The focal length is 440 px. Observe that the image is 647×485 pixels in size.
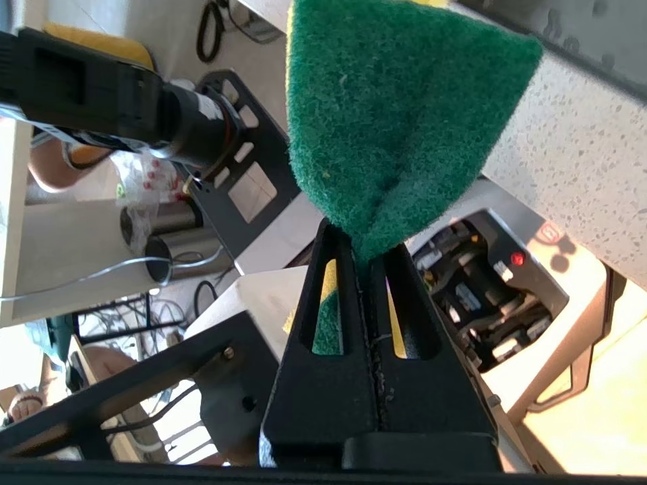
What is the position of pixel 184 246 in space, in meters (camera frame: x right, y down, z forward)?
(-0.587, 0.018, 1.834)

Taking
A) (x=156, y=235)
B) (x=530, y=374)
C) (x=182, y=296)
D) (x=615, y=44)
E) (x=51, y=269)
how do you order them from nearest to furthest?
(x=615, y=44)
(x=530, y=374)
(x=51, y=269)
(x=156, y=235)
(x=182, y=296)

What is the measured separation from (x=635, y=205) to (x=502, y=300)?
2.562ft

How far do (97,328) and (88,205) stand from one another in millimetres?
609

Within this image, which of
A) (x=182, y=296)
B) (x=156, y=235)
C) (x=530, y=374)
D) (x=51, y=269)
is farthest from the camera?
(x=182, y=296)

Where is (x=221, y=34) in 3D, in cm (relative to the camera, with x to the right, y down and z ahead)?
(-42.3, -86.4, 179.8)

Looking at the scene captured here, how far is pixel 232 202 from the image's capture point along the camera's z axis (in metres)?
0.555

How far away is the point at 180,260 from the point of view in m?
1.792

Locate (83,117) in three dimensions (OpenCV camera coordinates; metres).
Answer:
(-0.221, -0.116, 0.398)

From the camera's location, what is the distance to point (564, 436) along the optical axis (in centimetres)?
118.2

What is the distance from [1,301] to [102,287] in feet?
1.130

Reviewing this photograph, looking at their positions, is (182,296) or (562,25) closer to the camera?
(562,25)

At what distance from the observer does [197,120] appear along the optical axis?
495 mm

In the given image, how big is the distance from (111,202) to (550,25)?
81.92 inches

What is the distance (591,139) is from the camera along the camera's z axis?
1.056 ft

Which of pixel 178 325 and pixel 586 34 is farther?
pixel 178 325

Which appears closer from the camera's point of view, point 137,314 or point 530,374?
point 530,374

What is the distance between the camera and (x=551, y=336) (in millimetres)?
939

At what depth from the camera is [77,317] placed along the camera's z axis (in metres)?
1.880

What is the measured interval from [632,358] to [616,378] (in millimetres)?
64

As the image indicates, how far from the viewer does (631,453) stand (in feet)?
3.584

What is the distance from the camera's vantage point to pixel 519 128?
0.351 meters

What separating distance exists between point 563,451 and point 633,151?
1.165 m
